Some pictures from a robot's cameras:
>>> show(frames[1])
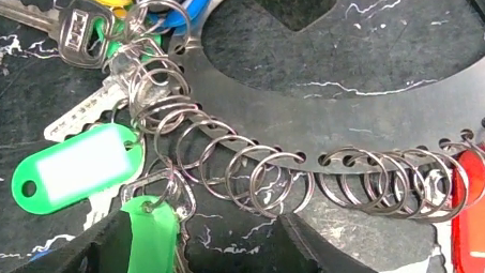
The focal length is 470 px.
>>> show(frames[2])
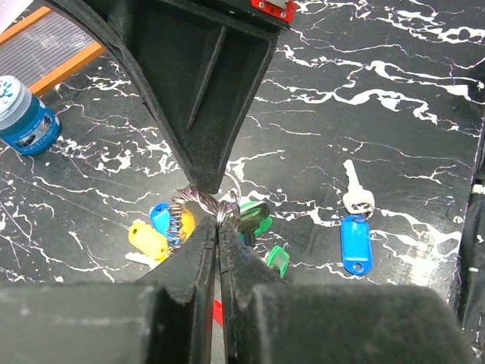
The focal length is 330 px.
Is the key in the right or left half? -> right
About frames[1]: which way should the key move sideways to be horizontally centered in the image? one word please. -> right
